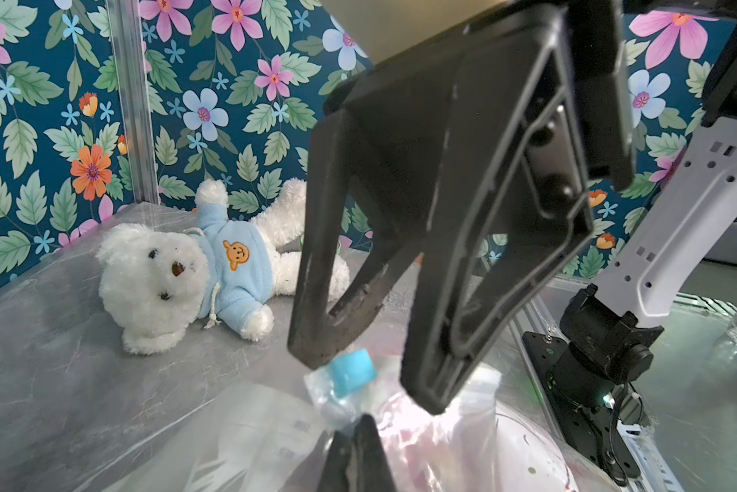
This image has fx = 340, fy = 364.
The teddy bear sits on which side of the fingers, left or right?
left

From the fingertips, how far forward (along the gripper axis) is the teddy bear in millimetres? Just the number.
297

